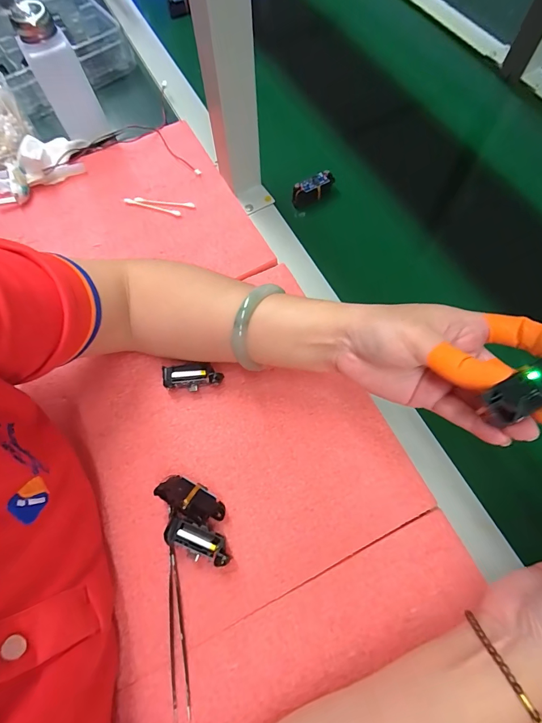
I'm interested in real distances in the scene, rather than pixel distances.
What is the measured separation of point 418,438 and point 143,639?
0.864 feet

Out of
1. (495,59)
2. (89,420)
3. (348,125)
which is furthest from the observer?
(348,125)

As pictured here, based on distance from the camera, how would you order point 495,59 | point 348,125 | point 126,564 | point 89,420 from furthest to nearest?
point 348,125, point 495,59, point 89,420, point 126,564

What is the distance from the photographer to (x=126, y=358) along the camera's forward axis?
0.345m

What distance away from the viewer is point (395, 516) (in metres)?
0.281

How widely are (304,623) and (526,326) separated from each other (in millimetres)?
254

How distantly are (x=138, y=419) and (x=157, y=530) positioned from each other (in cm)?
9.5

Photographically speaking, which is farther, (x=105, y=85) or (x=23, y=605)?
(x=105, y=85)

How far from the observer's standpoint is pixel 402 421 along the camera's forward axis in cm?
30.6

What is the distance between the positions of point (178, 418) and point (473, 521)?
0.258m

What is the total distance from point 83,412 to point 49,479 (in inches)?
3.84

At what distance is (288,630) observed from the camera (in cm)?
25.7

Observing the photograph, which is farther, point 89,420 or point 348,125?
point 348,125

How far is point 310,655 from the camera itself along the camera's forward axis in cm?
25.1

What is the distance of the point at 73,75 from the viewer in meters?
0.414

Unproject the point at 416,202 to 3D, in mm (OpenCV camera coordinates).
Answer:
(290, -316, 701)

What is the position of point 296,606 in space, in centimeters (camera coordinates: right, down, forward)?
(1.9, 18.2, 26.2)

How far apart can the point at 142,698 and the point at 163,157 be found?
52.8 centimetres

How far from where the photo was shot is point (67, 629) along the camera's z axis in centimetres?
21.1

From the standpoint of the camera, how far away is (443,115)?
0.568 meters

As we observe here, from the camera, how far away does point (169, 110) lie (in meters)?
0.500

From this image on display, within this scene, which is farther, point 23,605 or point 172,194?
point 172,194

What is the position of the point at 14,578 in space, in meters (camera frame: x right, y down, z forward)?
(-0.146, 0.123, 0.200)
